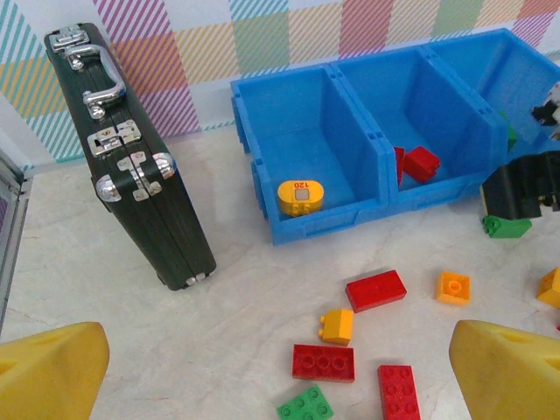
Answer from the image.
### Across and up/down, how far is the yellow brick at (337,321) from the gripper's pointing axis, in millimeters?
right: 68 mm / down: 200 mm

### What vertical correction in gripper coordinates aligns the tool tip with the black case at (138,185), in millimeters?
down: 29 mm

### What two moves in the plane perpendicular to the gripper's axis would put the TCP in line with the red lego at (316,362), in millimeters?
right: 43 mm / down: 230 mm

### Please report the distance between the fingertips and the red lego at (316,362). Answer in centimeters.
about 29.9 cm

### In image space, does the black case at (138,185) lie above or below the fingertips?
above

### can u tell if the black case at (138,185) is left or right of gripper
left

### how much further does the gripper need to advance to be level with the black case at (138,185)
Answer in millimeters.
about 185 mm

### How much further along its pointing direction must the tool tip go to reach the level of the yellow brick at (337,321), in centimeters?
about 21.5 cm

